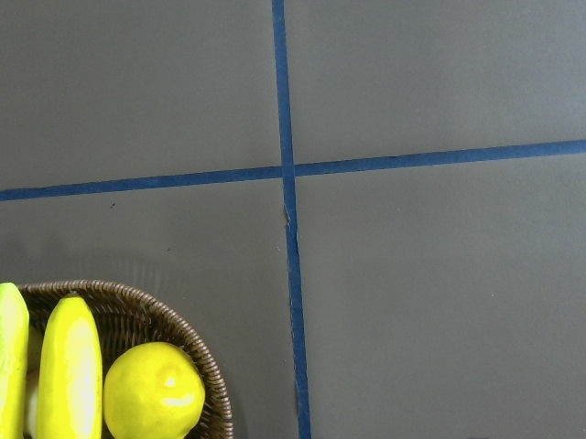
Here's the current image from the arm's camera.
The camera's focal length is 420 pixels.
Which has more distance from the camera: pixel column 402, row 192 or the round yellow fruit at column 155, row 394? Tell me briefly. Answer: I think pixel column 402, row 192.
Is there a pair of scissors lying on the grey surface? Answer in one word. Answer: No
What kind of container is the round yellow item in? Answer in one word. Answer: Basket
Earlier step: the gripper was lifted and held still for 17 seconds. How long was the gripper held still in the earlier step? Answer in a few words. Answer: 17 seconds
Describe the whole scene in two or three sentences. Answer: A grey surface is divided into sections by crossing strips of blue tape. In the lower left corner, a brown woven basket holds bright yellow fruit, some long and one round. The rest of the surface is mostly empty.
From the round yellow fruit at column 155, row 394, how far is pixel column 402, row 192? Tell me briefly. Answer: It comes to 9.5 inches.
